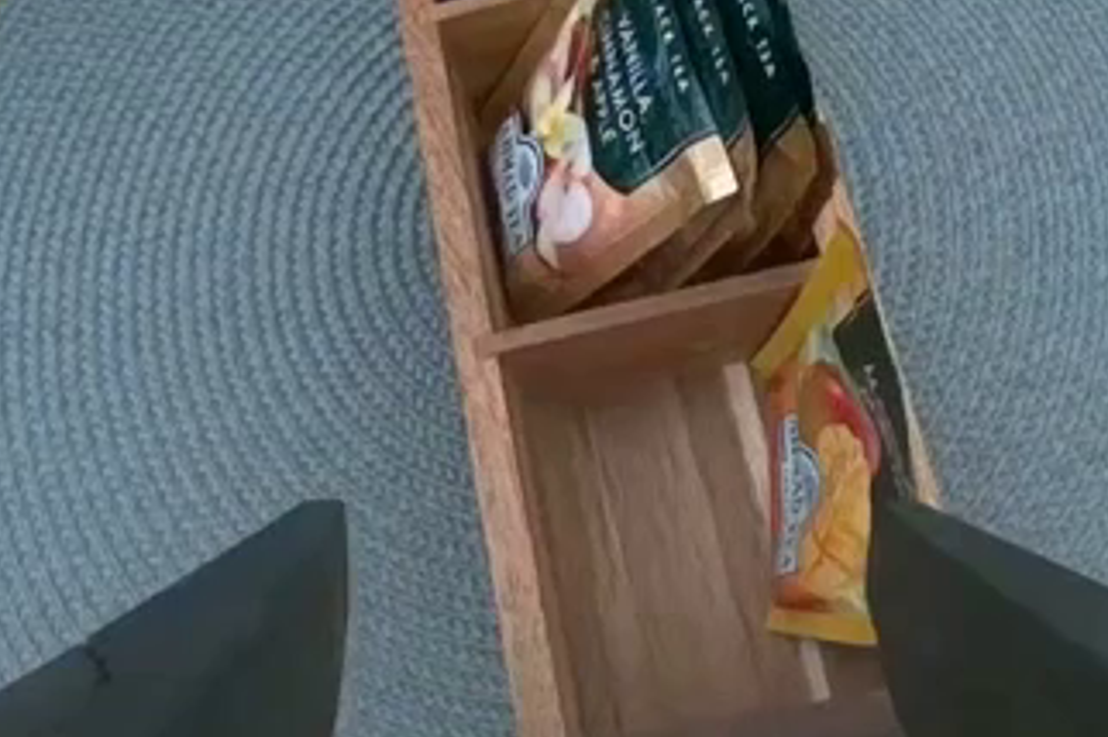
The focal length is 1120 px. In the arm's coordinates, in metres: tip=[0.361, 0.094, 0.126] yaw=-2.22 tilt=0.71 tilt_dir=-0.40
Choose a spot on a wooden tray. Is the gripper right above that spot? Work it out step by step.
Wooden tray: pixel (665, 693)
Where the gripper would land: (696, 647)
Gap right in the picture ≈ -0.007 m
Gap up in the picture ≈ -0.009 m
Picture right, in the arm's axes = (cos(yaw), sin(yaw)) = (cos(-2.22), sin(-2.22)) = (-0.605, -0.797)
Picture up, in the arm's axes = (-sin(yaw), cos(yaw)) = (0.797, -0.605)
Move = gap right × picture right + gap up × picture up = -0.007 × (-0.605, -0.797) + (-0.009) × (0.797, -0.605) = (-0.003, 0.011) m
Goal = tip + move = (0.361, 0.094) + (-0.003, 0.011) = (0.358, 0.105) m
Length of the move = √((-0.003)² + 0.011²) = 0.011 m
Lined up (within 0.02 m)? 0.011 < 0.02, so yes
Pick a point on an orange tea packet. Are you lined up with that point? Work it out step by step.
Orange tea packet: pixel (824, 366)
Where the gripper would land: (696, 647)
Gap right in the picture ≈ 0.026 m
Gap up in the picture ≈ 0.045 m
Picture right, in the arm's axes = (cos(yaw), sin(yaw)) = (cos(-2.22), sin(-2.22)) = (-0.605, -0.797)
Picture up, in the arm's axes = (-sin(yaw), cos(yaw)) = (0.797, -0.605)
Move = gap right × picture right + gap up × picture up = 0.026 × (-0.605, -0.797) + 0.045 × (0.797, -0.605) = (0.020, -0.048) m
Goal = tip + move = (0.361, 0.094) + (0.020, -0.048) = (0.381, 0.046) m
Length of the move = √(0.020² + (-0.048)²) = 0.052 m
Lined up (within 0.02 m)? 0.052 ≥ 0.02, so no
